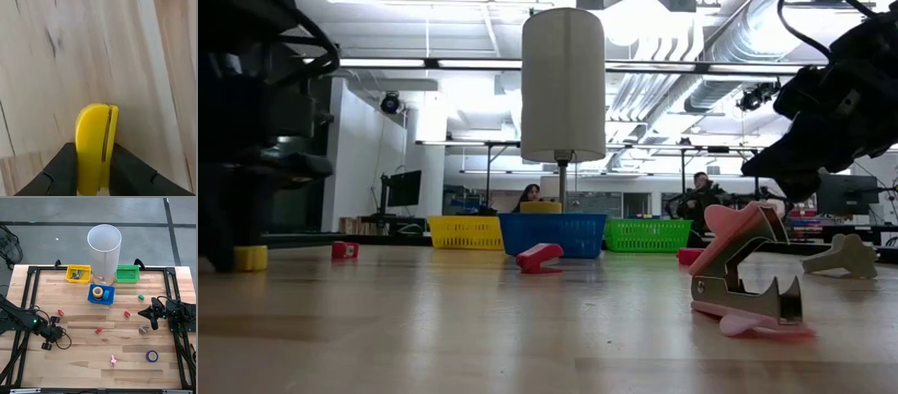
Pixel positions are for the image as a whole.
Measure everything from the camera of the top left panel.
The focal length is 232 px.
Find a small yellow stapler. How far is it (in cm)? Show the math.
Location: (95, 148)
Edge pixels: (75, 148), (111, 152)
Apparent size = sqrt((111 - 75)^2 + (152 - 148)^2) = 36 px
Actual size: about 1.5 cm
Distance = focal length * actual size / apparent size = 232 * 1.5 / 36 = 9.7 cm
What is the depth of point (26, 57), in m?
0.114
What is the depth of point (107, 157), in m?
0.093
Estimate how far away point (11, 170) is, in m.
0.115
